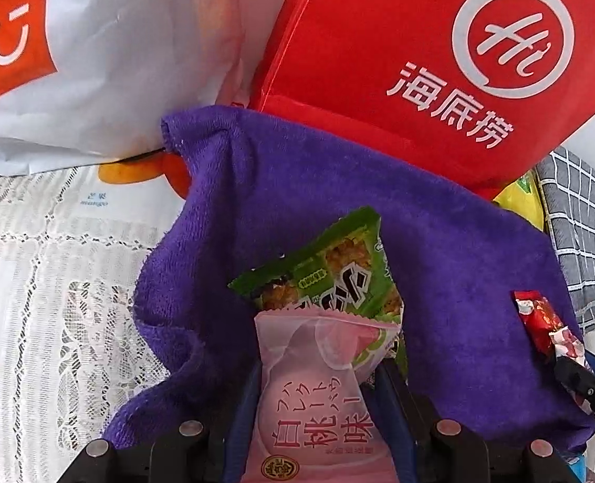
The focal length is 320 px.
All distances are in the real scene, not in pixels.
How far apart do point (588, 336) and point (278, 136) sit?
0.456 metres

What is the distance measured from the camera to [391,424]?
0.082 metres

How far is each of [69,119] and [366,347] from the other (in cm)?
16.7

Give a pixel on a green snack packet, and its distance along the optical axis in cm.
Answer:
(330,266), 13.0 cm

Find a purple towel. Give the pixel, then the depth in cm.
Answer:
(456, 287), 21.5 cm

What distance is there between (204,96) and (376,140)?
0.368 feet

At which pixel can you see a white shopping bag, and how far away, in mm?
(88, 51), 95 mm

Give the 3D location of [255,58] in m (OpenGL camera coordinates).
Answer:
(-0.034, 0.145, -0.223)

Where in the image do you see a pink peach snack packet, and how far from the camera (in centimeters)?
[314,424], 9.3 centimeters

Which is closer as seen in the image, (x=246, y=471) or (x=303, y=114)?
(x=246, y=471)

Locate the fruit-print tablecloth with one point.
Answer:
(9,287)

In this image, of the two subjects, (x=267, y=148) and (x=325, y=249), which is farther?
(x=267, y=148)

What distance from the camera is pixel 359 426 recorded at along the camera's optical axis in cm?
9.0

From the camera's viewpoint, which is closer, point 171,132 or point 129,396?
point 129,396

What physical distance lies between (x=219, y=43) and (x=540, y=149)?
0.788 feet

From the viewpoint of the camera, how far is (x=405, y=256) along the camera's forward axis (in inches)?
8.26

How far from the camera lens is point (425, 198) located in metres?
0.226

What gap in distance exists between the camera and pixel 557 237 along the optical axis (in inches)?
10.16

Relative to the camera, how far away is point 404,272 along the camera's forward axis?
20.2 cm

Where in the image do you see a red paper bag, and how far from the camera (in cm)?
(429, 25), 13.1 cm

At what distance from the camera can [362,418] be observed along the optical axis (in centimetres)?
9.2

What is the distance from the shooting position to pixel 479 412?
166 millimetres

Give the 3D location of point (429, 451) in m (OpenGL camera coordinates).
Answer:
(0.033, -0.052, -0.063)
